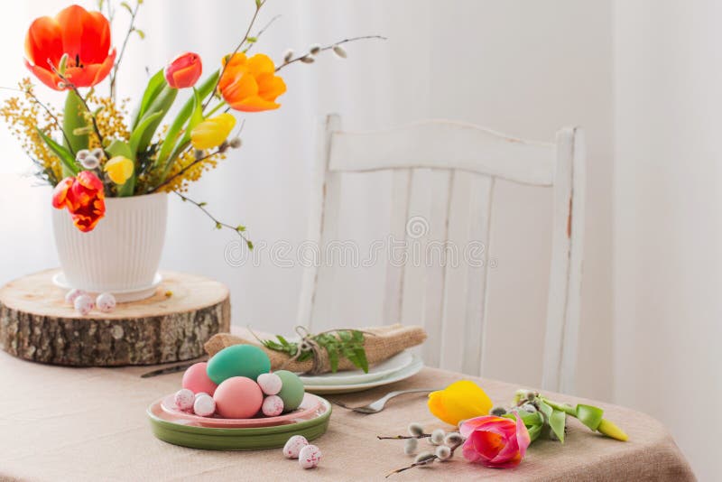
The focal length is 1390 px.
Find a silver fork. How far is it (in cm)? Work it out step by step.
Location: (382, 401)
Edges: (339, 406), (436, 389)
Apparent size = √((436 − 339)² + (406 − 389)²) = 98 px
Actual size ≈ 9.5 cm
Distance from the camera = focal length × actual size / apparent size = 1390 × 9.5 / 98 = 134.7 cm
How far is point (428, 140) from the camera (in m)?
1.741
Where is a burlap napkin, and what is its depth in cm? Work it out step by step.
Location: (373, 347)
Edges: (208, 353), (425, 338)
Apparent size = √((425 − 208)² + (353 − 338)²) = 218 px
Actual size ≈ 22.9 cm
Distance from the camera = focal length × actual size / apparent size = 1390 × 22.9 / 218 = 146.0 cm
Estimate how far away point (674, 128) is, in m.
2.047
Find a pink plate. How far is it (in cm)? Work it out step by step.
Location: (245, 422)
Edges: (166, 412), (318, 408)
Apparent size = √((318 − 166)² + (412 − 408)²) = 152 px
Actual size ≈ 13.6 cm
Distance from the camera = focal length × actual size / apparent size = 1390 × 13.6 / 152 = 124.4 cm
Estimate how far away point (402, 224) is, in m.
1.774
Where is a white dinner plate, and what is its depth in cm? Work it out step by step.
Location: (373, 383)
Edges: (307, 391), (422, 367)
Apparent size = √((422 − 307)² + (391 − 367)²) = 117 px
Actual size ≈ 12.1 cm
Distance from the camera = focal length × actual size / apparent size = 1390 × 12.1 / 117 = 143.8 cm
